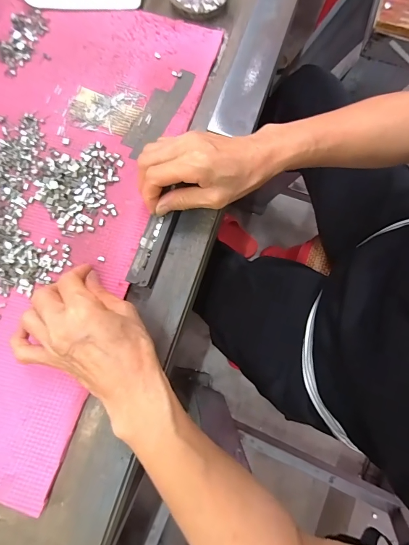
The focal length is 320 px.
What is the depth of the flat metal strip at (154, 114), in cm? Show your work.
Opposite edges: (186, 70), (130, 157)
Actual size ≈ 11.7 cm
Size in the image = √((186 − 130)² + (157 − 70)²) = 103 px
Distance from the camera = focal length × actual size / size in the image = 320 × 11.7 / 103 = 36.3 cm
